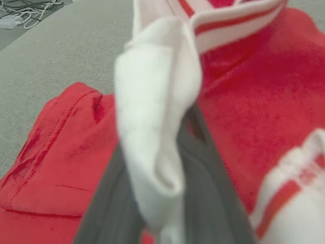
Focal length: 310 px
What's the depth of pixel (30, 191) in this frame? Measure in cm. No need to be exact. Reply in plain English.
The distance from the camera to pixel (30, 191) is 24 cm.

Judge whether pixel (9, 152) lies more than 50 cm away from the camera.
Nope.

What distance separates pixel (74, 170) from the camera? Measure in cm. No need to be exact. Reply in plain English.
Pixel (74, 170) sits 24 cm from the camera.

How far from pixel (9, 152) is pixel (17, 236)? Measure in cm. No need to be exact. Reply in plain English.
Between pixel (17, 236) and pixel (9, 152), the distance is 9 cm.

